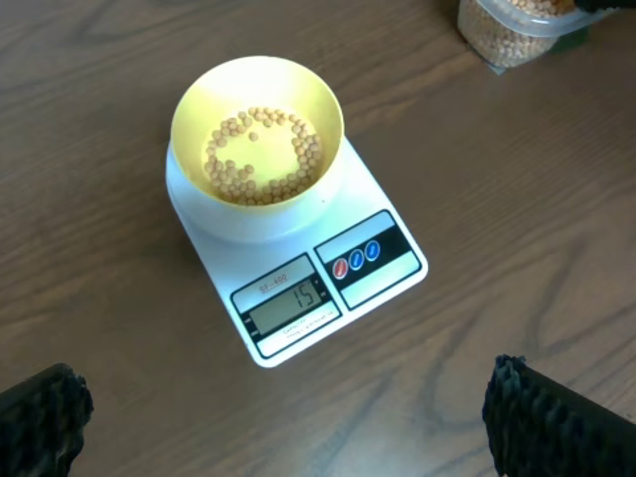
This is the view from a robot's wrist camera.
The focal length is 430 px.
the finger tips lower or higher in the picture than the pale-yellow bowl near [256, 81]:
lower
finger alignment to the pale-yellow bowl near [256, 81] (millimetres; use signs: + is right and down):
(-25, -36)
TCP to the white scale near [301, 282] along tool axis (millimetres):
208
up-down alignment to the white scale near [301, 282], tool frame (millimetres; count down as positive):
102
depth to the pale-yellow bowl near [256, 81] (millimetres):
328
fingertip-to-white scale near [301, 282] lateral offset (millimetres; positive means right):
10
